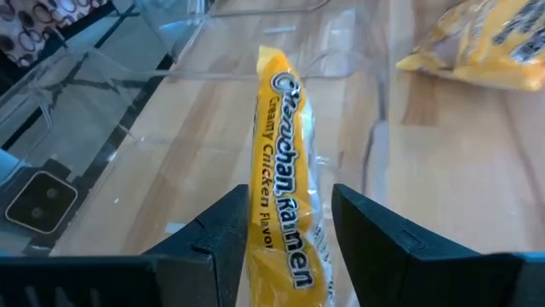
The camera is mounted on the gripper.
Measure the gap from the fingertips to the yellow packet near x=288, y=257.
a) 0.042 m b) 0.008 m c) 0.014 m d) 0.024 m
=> d
